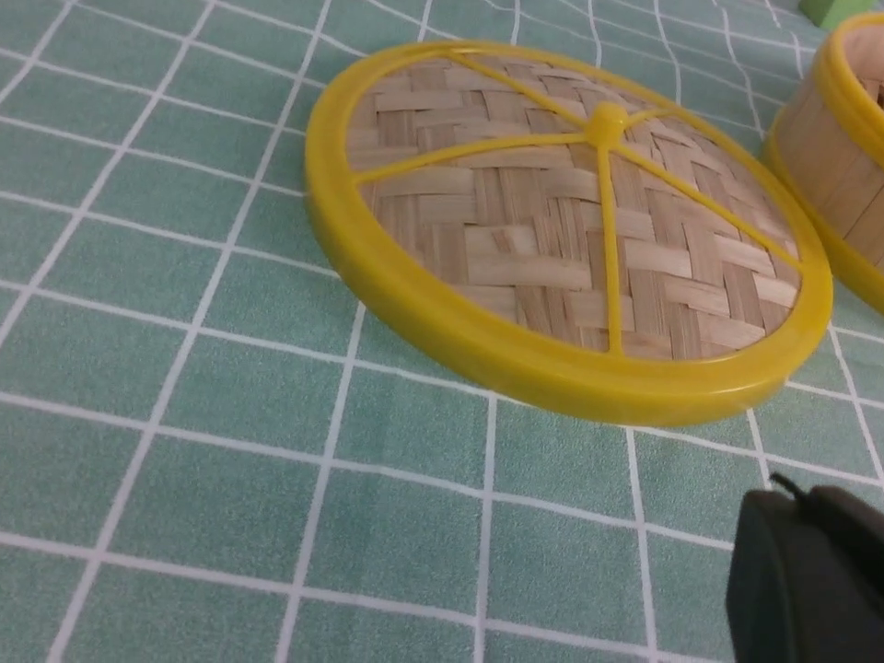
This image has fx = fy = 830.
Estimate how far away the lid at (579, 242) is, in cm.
30.9
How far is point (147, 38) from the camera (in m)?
0.359
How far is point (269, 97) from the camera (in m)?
0.353
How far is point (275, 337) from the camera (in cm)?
26.2
